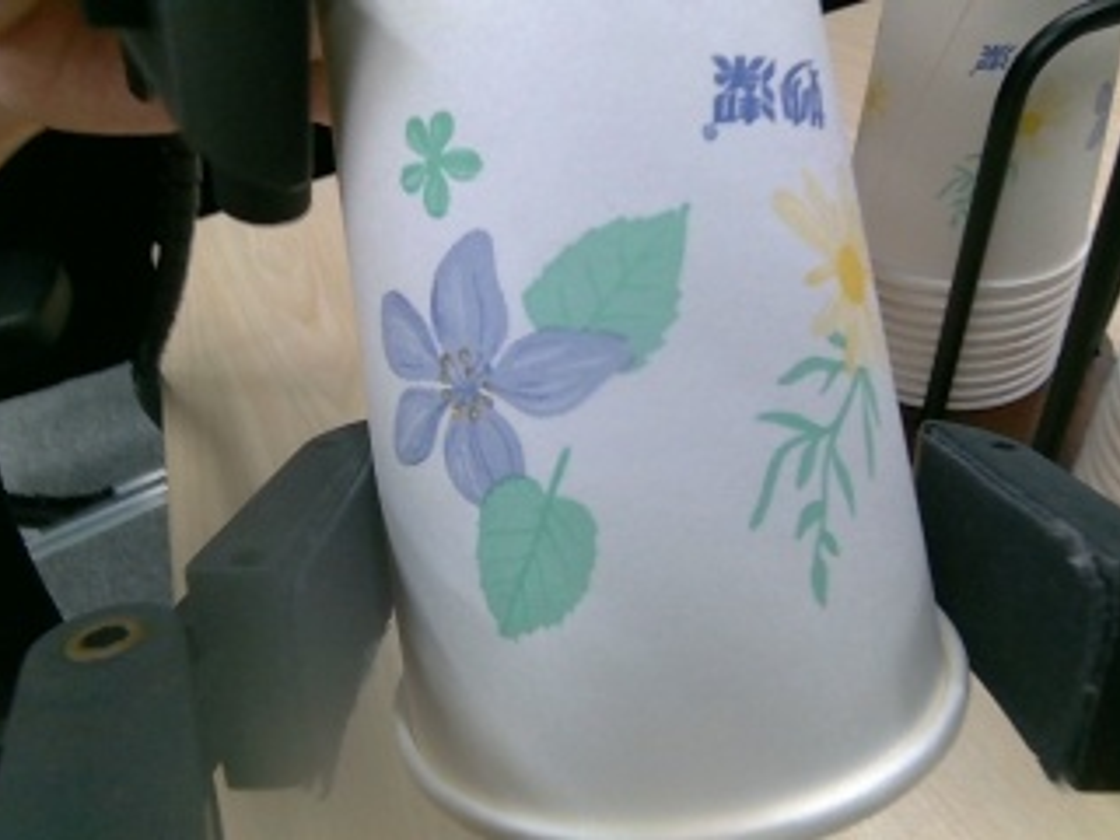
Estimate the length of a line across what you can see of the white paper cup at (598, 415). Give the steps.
Actual size: about 5.2 cm
Edges: (375, 439), (890, 384)
Size in pixels = sqrt((890 - 375)^2 + (439 - 384)^2) = 518 px
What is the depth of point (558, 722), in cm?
7.1
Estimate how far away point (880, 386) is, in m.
0.075
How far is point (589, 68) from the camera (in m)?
0.064
